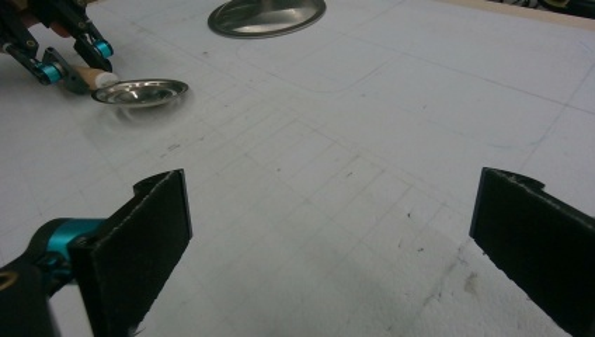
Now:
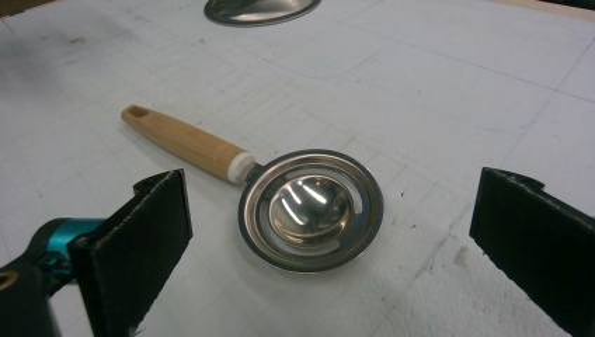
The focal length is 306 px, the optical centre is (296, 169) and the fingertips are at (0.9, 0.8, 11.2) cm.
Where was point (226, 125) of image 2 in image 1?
[229, 141]
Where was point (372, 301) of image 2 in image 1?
[378, 330]
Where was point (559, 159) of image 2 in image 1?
[571, 177]
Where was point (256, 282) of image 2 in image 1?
[257, 310]
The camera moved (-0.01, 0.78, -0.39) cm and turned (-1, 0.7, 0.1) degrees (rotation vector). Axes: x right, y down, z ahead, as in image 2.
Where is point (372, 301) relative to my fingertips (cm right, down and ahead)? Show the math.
Same point in image 1: (378, 330)
Lens distortion: small
With the camera's turn undone = (378, 330) rotated by (1, -0.7, -0.1) degrees = (374, 323)
Shift in y = 323 - 301 = 22 px
Pixels from centre = 323 - 169 = 154 px
Depth = (focal length * move down - pixels from centre * move ahead) / shift = (306 * 0.78 - 154 * (-0.39)) / 22 = (238.68 - (-60.06)) / 22 = 298.74 / 22 = 13.6 cm
Right of the camera = (x - centre x) * depth / focal length = (372 - 296) * 13.6 / 306 = 3.4 cm
Down from the camera = (y - centre y) * depth / focal length = (301 - 169) * 13.6 / 306 = 5.9 cm
Offset = (right, down, depth) - fingertips = (3.4, 5.9, 13.6) - (0.9, 0.8, 11.2) = (2.5, 5.1, 2.4) cm
If I closed now, would that point be between the fingertips? no
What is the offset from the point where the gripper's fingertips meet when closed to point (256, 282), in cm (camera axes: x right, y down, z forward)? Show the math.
Same point in image 1: (257, 310)
Lens distortion: small
With the camera's turn undone = (257, 310) rotated by (1, -0.7, -0.1) degrees = (254, 304)
Shift in y = 304 - 282 = 22 px
Pixels from centre = 304 - 169 = 135 px
Depth = (focal length * move down - pixels from centre * move ahead) / shift = (306 * 0.78 - 135 * (-0.39)) / 22 = (238.68 - (-52.65)) / 22 = 291.33 / 22 = 13.2 cm
Right of the camera = (x - centre x) * depth / focal length = (256 - 296) * 13.2 / 306 = -1.7 cm
Down from the camera = (y - centre y) * depth / focal length = (282 - 169) * 13.2 / 306 = 4.9 cm
Offset = (right, down, depth) - fingertips = (-1.7, 4.9, 13.2) - (0.9, 0.8, 11.2) = (-2.6, 4.1, 2.0) cm
If I closed now, would that point be between the fingertips? no
